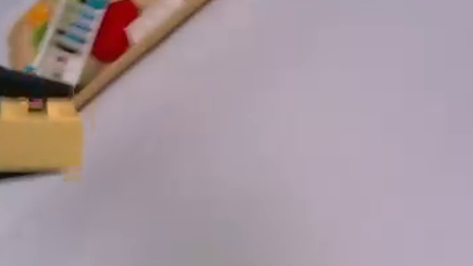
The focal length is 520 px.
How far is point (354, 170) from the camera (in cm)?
31.1
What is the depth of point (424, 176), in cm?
28.4
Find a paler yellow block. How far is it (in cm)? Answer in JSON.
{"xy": [39, 135], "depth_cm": 18.6}
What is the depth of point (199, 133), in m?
0.405
